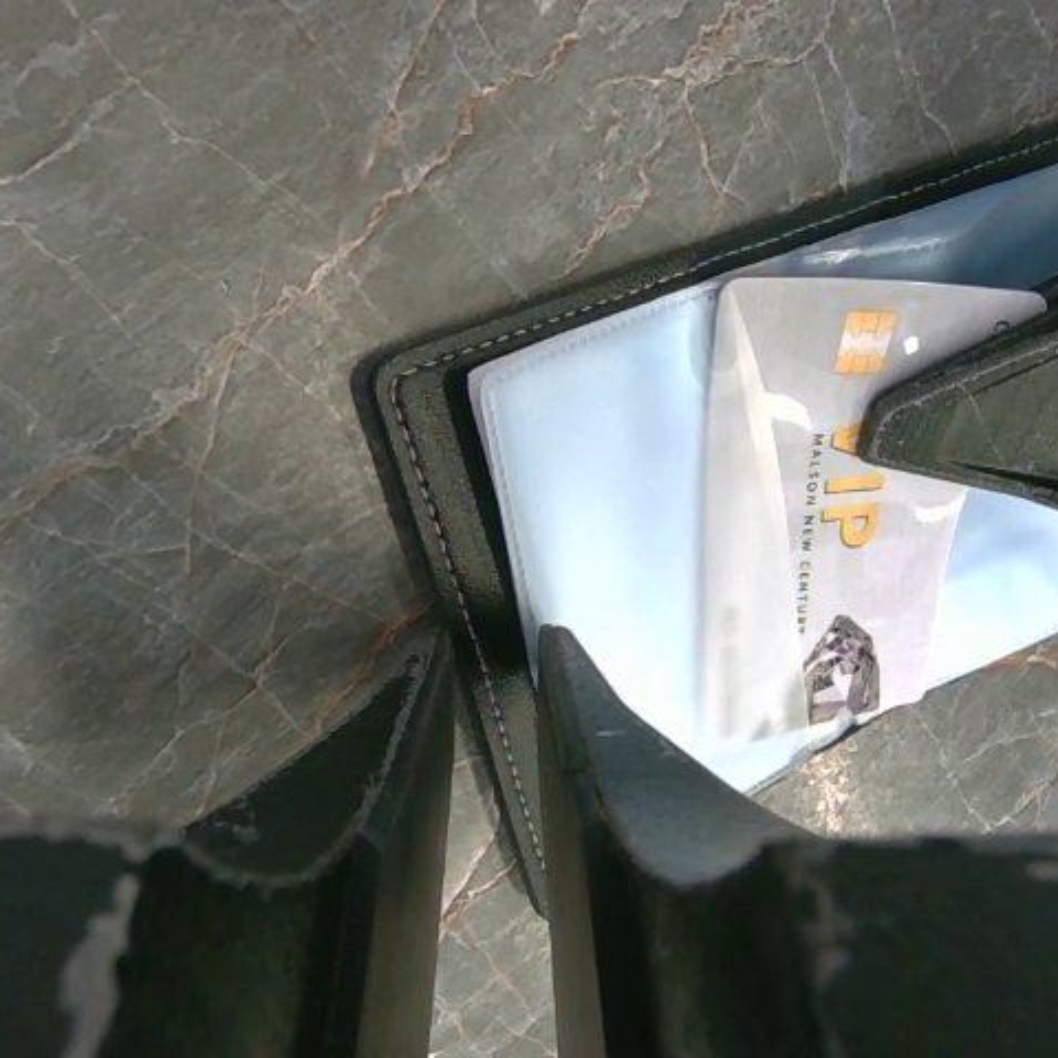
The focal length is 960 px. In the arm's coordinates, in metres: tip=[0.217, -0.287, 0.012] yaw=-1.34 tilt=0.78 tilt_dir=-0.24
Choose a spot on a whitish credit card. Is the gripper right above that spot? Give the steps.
Whitish credit card: pixel (821, 510)
Where the gripper would land: (477, 641)
Gap right in the picture ~ 0.066 m
Gap up in the picture ~ 0.016 m
Picture right, in the arm's axes = (cos(yaw), sin(yaw)) = (cos(-1.34), sin(-1.34)) = (0.229, -0.973)
Picture up, in the arm's axes = (-sin(yaw), cos(yaw)) = (0.973, 0.229)
Move = gap right * picture right + gap up * picture up = 0.066 * (0.229, -0.973) + 0.016 * (0.973, 0.229) = (0.031, -0.061) m
Target = tip + move = (0.217, -0.287) + (0.031, -0.061) = (0.248, -0.348) m
Distance to move = sqrt(0.031**2 + (-0.061)**2) = 0.068 m
Lined up (within 0.02 m)? 0.068 >= 0.02, so no
